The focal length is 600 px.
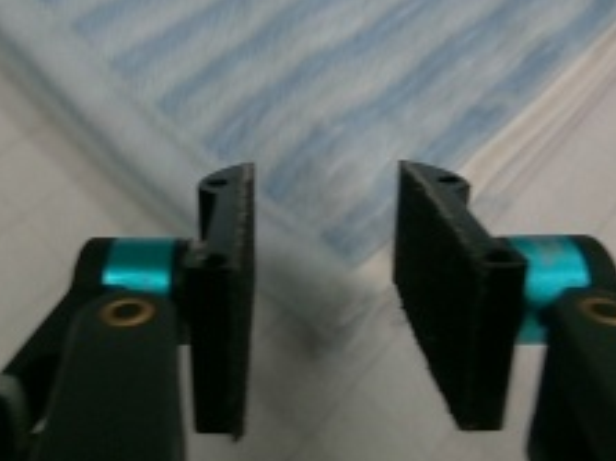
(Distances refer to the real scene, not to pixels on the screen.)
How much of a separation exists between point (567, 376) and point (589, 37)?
15.0 cm

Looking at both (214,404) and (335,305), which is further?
(335,305)

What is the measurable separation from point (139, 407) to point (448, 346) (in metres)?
0.04

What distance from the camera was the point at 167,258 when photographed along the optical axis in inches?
3.21

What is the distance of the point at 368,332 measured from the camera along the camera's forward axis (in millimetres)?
127

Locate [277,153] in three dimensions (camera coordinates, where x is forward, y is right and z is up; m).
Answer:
(0.147, -0.008, 0.019)

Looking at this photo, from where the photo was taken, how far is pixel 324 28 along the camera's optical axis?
17.1cm

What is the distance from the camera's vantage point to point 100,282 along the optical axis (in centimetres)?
8.0

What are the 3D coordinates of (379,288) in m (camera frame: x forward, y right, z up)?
(0.132, 0.015, -0.012)

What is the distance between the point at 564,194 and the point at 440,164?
0.102 ft

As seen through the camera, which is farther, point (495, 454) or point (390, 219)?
point (390, 219)

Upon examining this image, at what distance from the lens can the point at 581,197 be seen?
0.15 m

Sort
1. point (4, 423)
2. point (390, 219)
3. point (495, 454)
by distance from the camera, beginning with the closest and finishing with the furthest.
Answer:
point (4, 423), point (495, 454), point (390, 219)

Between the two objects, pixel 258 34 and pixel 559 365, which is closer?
pixel 559 365

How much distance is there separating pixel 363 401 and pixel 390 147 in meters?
0.06

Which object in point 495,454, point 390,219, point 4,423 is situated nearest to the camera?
point 4,423

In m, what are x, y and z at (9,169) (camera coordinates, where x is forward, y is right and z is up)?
(0.138, -0.071, 0.014)

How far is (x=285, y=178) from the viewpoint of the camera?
0.14 metres

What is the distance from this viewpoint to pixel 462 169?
15.0 cm

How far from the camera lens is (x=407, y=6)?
0.591ft

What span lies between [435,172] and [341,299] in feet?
0.14

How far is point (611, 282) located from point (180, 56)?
0.12 metres

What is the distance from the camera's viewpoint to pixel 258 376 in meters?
0.12
